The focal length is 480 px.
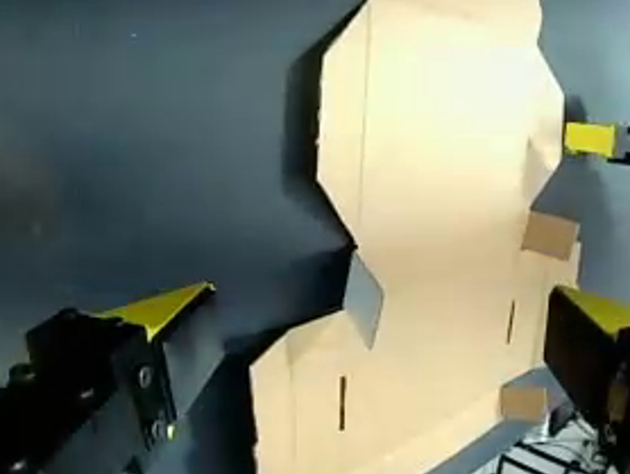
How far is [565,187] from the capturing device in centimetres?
41.6

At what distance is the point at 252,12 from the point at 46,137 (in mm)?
106

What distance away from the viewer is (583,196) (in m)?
0.45

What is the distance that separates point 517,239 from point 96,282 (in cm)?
31.8

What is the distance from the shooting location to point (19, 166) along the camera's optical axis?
15.9 cm

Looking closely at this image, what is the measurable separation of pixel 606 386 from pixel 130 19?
195 mm

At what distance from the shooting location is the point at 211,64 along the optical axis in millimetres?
194

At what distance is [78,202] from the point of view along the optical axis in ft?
0.58

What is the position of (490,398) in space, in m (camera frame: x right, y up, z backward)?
(0.154, -0.157, -0.410)

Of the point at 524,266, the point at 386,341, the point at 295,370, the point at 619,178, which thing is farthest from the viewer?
the point at 619,178

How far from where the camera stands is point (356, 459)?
31.4cm

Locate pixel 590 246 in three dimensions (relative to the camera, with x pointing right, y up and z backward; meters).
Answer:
(0.314, -0.024, -0.492)

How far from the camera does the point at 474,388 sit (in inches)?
15.24

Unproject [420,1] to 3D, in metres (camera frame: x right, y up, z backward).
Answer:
(0.060, 0.137, -0.250)

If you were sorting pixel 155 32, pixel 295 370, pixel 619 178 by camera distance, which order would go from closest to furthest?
pixel 155 32
pixel 295 370
pixel 619 178

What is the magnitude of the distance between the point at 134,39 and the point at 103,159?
5.0 centimetres

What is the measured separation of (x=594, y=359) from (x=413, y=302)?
0.756ft

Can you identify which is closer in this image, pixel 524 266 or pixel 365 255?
pixel 365 255

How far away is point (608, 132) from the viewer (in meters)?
0.34

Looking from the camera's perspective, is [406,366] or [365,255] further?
[406,366]

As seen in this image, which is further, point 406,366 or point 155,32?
point 406,366

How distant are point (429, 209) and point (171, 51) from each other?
0.18 m

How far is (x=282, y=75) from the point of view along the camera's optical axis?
0.21 m
